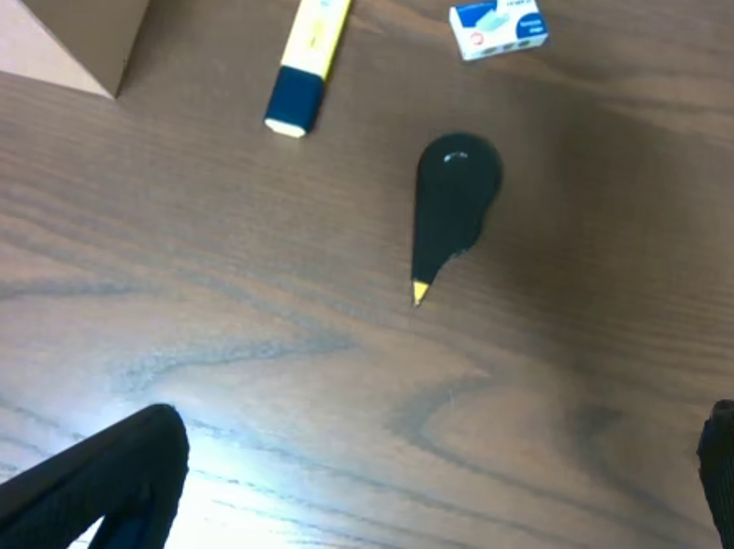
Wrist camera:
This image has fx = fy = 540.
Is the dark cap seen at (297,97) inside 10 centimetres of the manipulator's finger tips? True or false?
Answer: False
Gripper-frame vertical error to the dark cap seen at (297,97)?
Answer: 2.7 centimetres up
